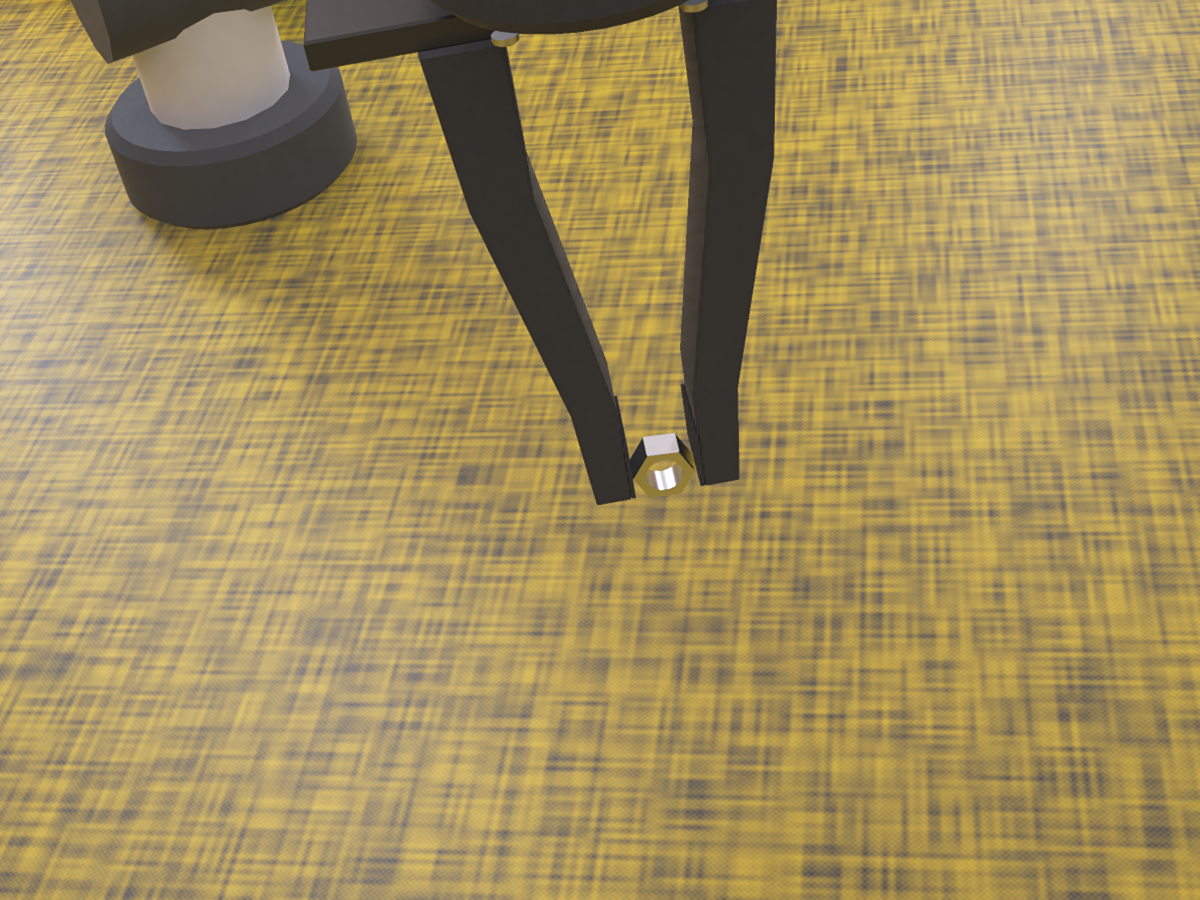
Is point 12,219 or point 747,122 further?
point 12,219

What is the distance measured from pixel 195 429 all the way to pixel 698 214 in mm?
269

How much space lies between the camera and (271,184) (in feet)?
2.121

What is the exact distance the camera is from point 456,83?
314 millimetres

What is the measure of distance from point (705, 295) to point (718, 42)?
5.7 cm

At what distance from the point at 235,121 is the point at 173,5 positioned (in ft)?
0.183

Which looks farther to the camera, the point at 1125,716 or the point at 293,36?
the point at 293,36

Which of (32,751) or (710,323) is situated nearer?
(710,323)

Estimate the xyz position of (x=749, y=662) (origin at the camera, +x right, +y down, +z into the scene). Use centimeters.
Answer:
(4.0, 5.7, 45.5)

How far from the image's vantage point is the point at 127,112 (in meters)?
0.666

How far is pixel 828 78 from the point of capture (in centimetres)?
68.4

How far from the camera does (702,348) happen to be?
360mm

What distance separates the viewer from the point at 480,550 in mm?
502

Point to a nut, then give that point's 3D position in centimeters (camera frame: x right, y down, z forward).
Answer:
(661, 452), at (1.4, 0.1, 38.5)

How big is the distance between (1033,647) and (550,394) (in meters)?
0.183

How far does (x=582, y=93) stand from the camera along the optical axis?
0.701 metres

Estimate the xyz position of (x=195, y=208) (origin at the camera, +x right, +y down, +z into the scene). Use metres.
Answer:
(-0.155, -0.092, 0.648)

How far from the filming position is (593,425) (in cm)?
36.9
